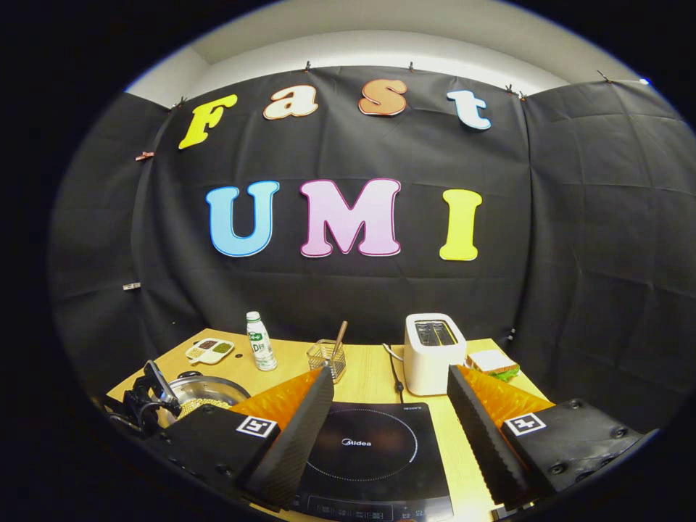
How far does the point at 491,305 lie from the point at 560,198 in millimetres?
634

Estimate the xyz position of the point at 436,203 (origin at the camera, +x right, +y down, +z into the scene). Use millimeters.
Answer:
(331, -254, 821)

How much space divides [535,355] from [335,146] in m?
1.329

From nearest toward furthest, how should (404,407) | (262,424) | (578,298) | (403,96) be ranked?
1. (262,424)
2. (404,407)
3. (578,298)
4. (403,96)

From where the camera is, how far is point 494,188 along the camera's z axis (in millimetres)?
799

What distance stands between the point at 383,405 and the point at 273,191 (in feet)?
2.861

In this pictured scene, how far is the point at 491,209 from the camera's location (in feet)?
2.649

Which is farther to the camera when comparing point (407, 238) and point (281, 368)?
point (407, 238)

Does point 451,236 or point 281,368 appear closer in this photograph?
point 281,368

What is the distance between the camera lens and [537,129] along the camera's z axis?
0.698m

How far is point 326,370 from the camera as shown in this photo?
13.7 cm

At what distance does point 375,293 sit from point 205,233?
2.574 feet

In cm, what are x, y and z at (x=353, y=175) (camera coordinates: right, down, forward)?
(1.0, -36.7, 83.2)

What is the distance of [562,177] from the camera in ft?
2.042

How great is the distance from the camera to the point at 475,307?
0.854 m

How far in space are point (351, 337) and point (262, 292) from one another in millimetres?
419

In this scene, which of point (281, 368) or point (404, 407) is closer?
point (404, 407)

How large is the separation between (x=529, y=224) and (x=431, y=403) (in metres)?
0.931

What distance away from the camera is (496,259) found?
0.827 m

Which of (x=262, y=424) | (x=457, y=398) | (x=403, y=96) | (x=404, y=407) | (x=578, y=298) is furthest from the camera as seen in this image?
(x=403, y=96)

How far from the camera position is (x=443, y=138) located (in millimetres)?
795

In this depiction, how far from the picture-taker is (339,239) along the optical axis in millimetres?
861

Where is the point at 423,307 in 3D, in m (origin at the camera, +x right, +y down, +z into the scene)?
(0.294, 0.207, 0.868)
